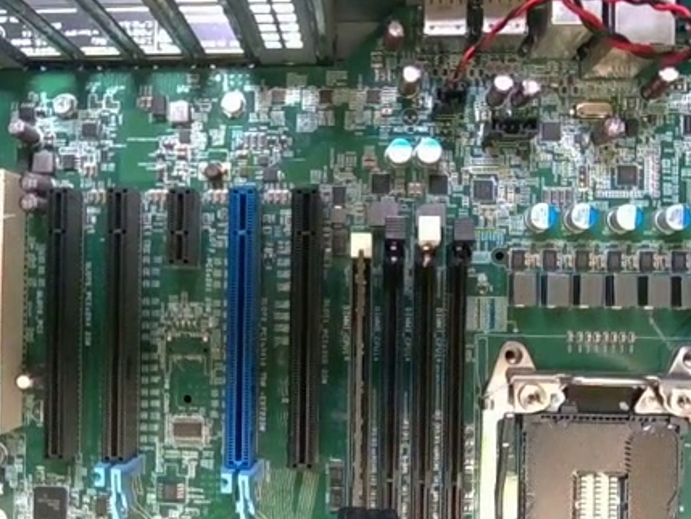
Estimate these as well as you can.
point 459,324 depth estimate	205 millimeters
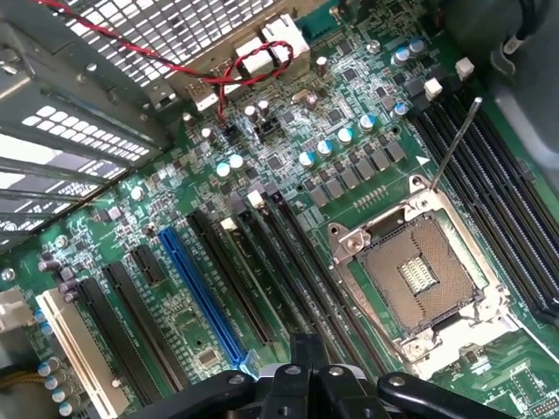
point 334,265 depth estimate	206 millimeters
